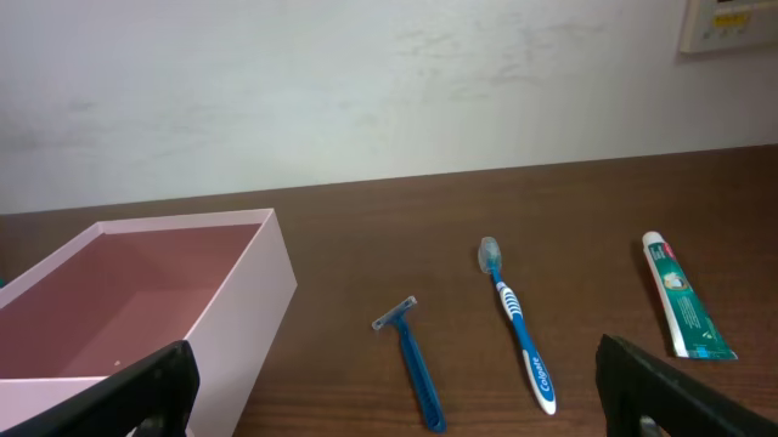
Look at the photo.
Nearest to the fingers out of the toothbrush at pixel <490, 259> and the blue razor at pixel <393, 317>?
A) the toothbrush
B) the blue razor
B) the blue razor
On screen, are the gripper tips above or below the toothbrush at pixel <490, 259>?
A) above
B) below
B) below
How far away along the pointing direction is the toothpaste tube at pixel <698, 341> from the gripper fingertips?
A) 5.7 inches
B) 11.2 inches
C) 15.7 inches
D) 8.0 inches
A) 5.7 inches
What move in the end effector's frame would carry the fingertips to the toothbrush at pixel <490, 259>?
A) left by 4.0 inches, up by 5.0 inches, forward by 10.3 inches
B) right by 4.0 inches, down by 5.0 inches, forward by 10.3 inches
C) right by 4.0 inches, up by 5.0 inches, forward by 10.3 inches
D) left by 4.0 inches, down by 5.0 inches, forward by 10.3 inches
B) right by 4.0 inches, down by 5.0 inches, forward by 10.3 inches
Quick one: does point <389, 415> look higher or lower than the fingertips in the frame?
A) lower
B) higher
A) lower
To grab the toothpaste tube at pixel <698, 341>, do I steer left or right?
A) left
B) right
B) right
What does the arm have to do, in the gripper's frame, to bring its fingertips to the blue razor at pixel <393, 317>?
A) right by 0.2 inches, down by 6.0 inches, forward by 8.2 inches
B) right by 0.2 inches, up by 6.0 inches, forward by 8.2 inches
A) right by 0.2 inches, down by 6.0 inches, forward by 8.2 inches
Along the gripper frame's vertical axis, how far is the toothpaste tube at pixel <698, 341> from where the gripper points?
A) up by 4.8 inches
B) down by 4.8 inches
B) down by 4.8 inches
